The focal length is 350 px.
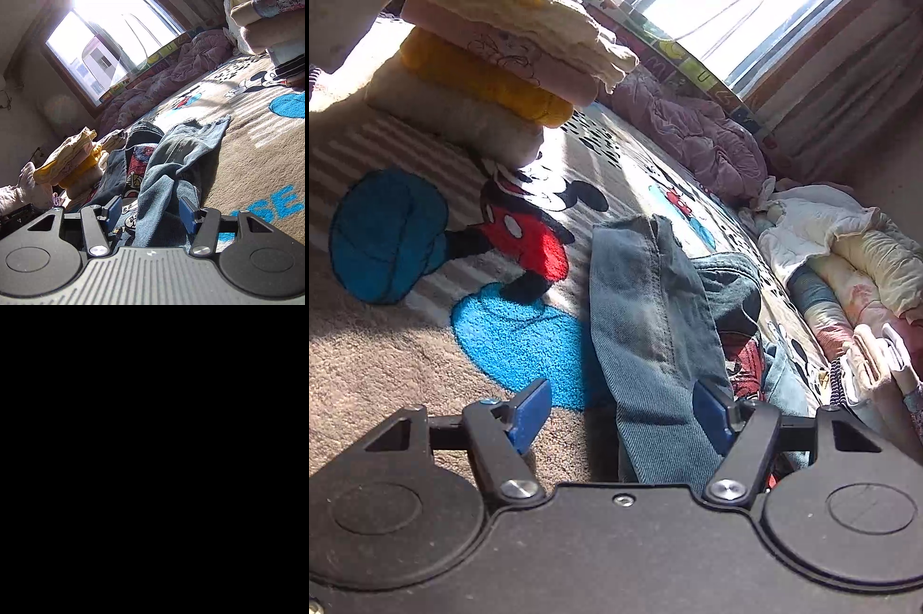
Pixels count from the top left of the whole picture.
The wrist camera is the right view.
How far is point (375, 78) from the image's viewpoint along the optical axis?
222 mm

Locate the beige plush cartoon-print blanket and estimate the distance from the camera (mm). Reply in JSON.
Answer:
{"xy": [339, 359], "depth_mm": 116}

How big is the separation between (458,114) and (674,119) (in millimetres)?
1245

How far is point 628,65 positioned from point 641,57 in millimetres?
1353

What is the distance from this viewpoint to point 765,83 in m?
1.41

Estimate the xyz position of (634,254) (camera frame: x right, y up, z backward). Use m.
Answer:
(0.015, 0.043, -0.294)

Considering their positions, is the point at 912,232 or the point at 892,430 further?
the point at 912,232

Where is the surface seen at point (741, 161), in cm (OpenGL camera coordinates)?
(53.8, 63.1, -136.0)

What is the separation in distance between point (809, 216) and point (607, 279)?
106.8 centimetres

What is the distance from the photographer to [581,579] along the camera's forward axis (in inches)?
1.65

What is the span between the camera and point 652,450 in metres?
0.16

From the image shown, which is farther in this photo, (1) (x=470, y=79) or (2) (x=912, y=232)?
(2) (x=912, y=232)

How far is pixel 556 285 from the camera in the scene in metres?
0.26

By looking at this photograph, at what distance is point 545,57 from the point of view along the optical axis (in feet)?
0.83

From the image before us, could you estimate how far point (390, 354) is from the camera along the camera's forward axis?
137 mm

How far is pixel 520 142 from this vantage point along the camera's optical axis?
323mm

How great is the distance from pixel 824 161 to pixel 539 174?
184.4cm

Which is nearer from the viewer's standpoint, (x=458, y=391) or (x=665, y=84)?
(x=458, y=391)
